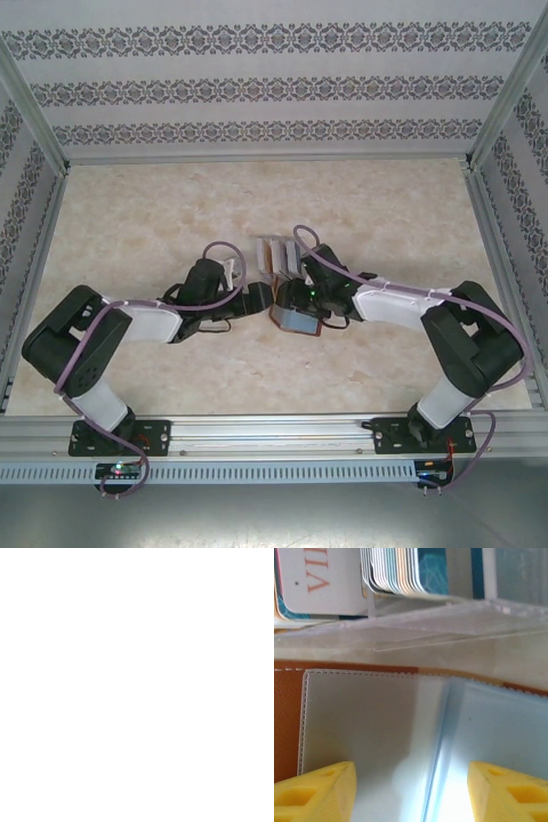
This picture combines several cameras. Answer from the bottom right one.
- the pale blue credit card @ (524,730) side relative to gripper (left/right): right
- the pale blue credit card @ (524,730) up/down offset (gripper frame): up: 2.0 cm
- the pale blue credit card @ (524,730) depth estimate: 8.6 cm
